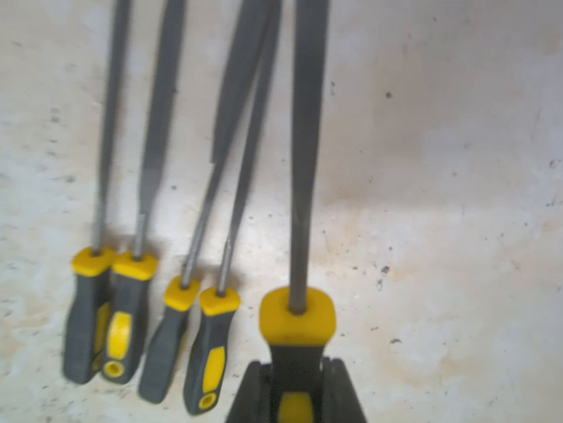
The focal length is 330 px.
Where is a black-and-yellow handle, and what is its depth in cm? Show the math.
Pixel: (87, 321)
Edge pixels: (81, 383), (94, 255)
Size in the image = √((94 - 81)² + (383 - 255)²) = 129 px
Real size ≈ 5.6 cm
Distance = focal length · real size / size in the image = 330 · 5.6 / 129 = 14.3 cm
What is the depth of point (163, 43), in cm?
11.7
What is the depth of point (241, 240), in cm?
14.1
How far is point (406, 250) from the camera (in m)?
0.141
